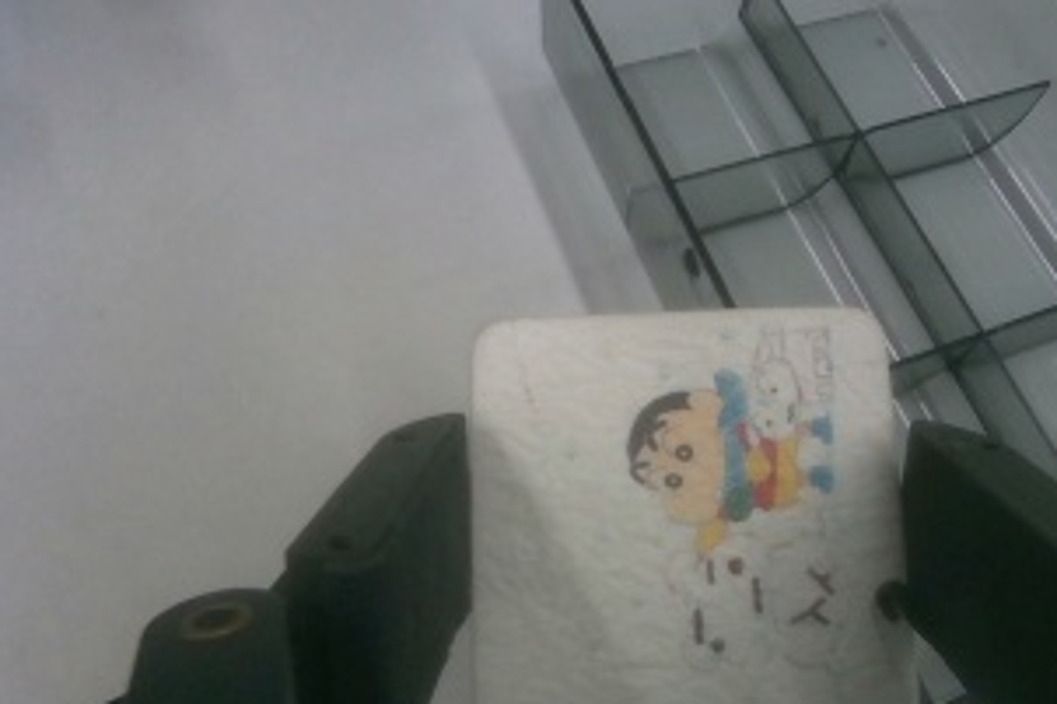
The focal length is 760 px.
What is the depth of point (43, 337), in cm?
17.5
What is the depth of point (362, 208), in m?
0.196
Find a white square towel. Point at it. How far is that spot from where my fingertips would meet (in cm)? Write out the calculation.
Where the fingertips would meet: at (675, 460), depth ≈ 11.2 cm
White square towel: at (691, 548), depth ≈ 8.5 cm
Ahead = object depth − fingertip depth = 8.5 − 11.2 = -2.7 cm
Right of the fingertips ≈ 0.0 cm
Down from the fingertips ≈ 0.8 cm
Straight-line distance = √(ahead² + right² + down²) = √((-2.7)² + 0.0² + 0.8²) = 2.8 cm
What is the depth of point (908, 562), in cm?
8.6
